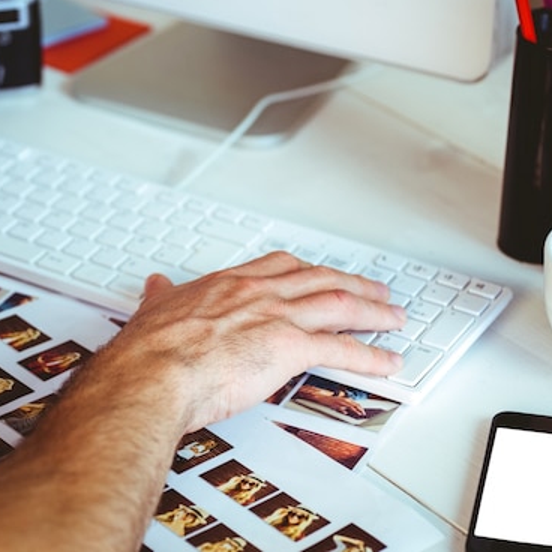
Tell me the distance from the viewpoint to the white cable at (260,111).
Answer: 120.4 centimeters
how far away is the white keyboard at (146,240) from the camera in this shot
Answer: 106.1 centimeters
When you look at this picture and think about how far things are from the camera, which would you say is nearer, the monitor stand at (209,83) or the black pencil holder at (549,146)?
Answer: the black pencil holder
